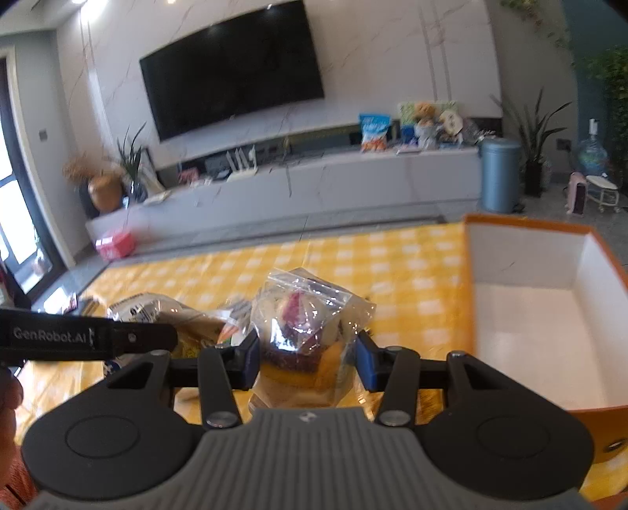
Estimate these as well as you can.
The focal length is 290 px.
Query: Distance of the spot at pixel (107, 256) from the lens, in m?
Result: That's 1.894m.
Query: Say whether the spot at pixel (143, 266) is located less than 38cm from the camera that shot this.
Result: No
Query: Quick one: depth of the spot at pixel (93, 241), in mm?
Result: 2157mm from the camera.
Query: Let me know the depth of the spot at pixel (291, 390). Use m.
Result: Somewhere near 0.128m.
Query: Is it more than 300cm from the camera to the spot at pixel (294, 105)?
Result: No
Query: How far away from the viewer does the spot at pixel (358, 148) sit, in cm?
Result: Roughly 177.5cm from the viewpoint.
